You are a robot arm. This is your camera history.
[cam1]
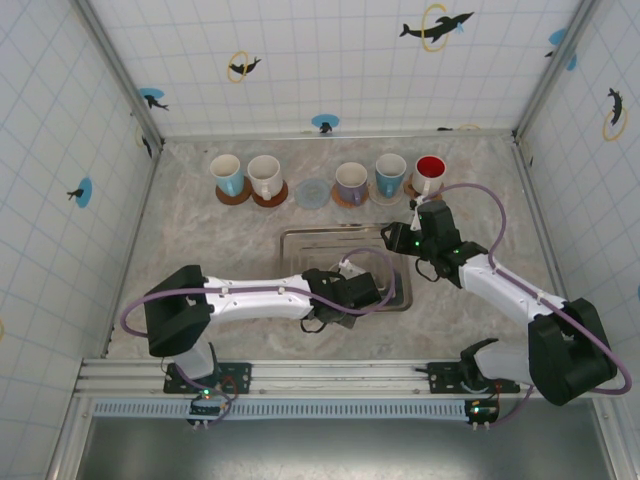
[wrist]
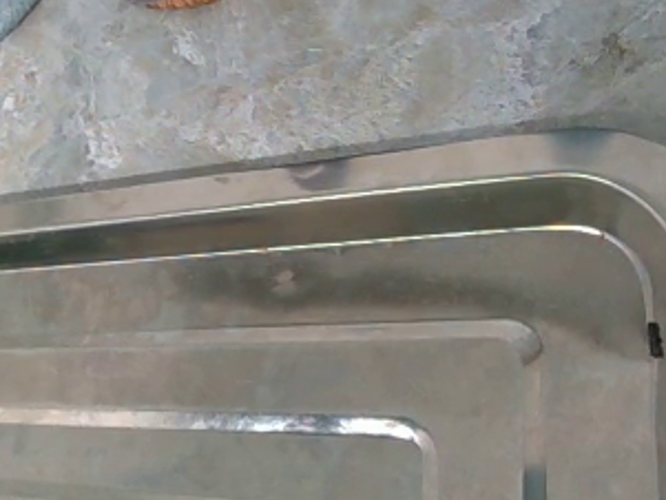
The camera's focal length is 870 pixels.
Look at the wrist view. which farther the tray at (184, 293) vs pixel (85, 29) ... pixel (85, 29)
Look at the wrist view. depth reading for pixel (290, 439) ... 21.4 centimetres
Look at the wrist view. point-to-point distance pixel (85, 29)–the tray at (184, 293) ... 10.6 centimetres
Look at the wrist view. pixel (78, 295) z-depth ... 25.4 centimetres
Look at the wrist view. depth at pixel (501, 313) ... 20.2 centimetres
